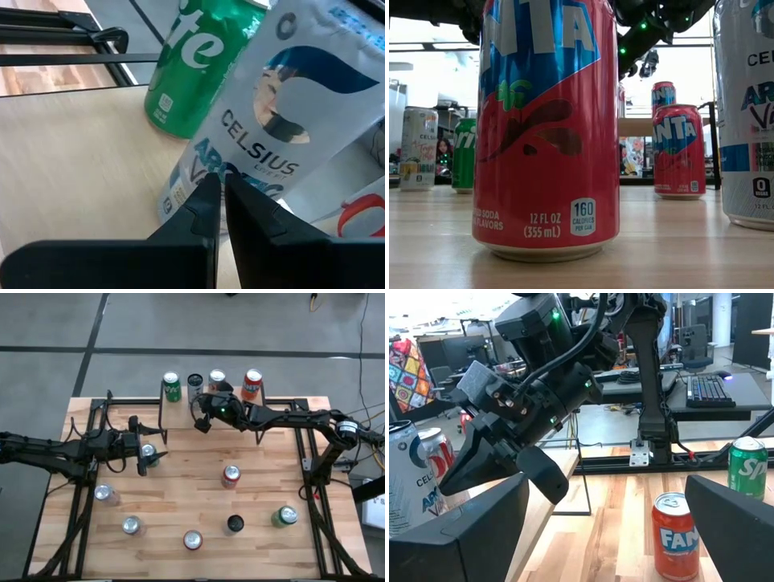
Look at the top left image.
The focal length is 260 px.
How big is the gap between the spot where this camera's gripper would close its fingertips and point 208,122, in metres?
0.030

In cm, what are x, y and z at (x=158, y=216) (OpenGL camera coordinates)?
(-2.3, -4.8, -17.5)

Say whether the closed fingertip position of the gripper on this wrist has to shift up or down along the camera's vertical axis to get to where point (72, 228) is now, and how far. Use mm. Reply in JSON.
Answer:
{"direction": "down", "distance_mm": 31}

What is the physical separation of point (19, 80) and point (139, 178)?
1.036ft

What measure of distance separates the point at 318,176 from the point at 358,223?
2.004 m

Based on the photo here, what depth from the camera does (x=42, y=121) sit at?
18.8 cm

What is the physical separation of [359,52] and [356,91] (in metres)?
0.011

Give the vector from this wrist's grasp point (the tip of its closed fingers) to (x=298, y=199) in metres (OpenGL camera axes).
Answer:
(0.685, -0.344, -1.577)

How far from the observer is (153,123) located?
22.7 centimetres

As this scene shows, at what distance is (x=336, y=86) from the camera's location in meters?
0.073

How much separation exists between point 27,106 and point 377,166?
9.254 feet

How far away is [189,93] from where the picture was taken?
184 millimetres

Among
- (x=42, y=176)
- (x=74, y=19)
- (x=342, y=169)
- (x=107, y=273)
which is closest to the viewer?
(x=107, y=273)

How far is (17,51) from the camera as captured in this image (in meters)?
0.423

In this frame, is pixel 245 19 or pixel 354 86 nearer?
pixel 354 86

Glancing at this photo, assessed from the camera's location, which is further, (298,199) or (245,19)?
(298,199)

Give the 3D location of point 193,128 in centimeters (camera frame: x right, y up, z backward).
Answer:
(0.1, 1.3, -21.1)

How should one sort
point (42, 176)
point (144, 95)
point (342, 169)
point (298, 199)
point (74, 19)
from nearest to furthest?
point (42, 176) < point (144, 95) < point (74, 19) < point (298, 199) < point (342, 169)

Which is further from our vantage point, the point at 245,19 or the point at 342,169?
the point at 342,169

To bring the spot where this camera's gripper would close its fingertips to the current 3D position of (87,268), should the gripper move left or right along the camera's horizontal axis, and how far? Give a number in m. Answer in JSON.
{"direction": "left", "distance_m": 0.029}

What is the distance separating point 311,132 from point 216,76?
0.099 m

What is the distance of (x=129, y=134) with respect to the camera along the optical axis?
21.0cm

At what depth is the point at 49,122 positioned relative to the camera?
0.623ft

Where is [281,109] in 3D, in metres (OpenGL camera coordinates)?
(0.030, 0.012, -0.085)

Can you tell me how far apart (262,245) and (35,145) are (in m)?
0.168

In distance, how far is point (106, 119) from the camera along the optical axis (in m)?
0.211

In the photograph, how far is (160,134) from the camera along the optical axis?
0.222 metres
